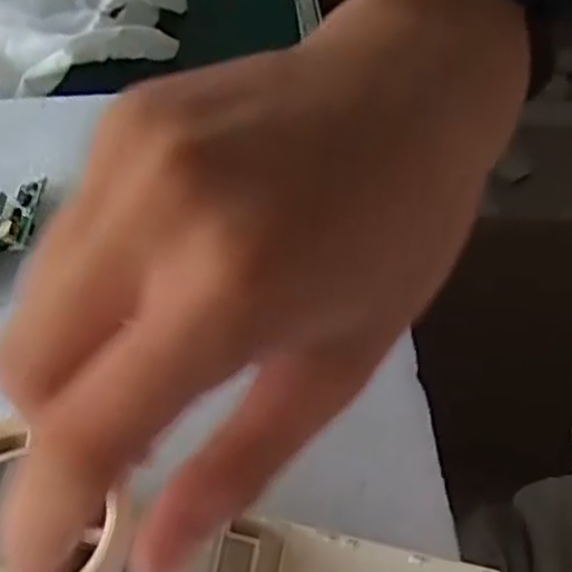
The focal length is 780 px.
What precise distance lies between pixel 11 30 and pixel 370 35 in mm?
276

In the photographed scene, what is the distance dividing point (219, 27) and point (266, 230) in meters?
0.364

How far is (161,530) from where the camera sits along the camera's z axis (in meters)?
0.172

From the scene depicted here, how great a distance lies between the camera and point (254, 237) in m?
0.140

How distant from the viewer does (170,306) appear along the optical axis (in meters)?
0.138

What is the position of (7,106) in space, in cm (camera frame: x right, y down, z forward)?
(-13.7, -8.8, 37.3)

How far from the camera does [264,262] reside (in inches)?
5.56

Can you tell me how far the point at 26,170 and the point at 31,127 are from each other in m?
0.031

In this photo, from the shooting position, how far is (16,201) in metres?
0.325

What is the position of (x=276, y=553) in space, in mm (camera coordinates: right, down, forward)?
(-3, 78, 231)

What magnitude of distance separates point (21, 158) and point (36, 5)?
11.4 cm

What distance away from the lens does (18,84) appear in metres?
0.403

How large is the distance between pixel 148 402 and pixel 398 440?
0.176 meters

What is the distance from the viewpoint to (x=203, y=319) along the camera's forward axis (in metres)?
0.138

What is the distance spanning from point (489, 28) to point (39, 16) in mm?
286

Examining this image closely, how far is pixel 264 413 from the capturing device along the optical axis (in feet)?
0.563

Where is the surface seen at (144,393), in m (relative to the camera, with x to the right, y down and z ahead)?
(-0.025, 0.019, 0.136)

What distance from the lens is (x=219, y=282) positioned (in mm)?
138
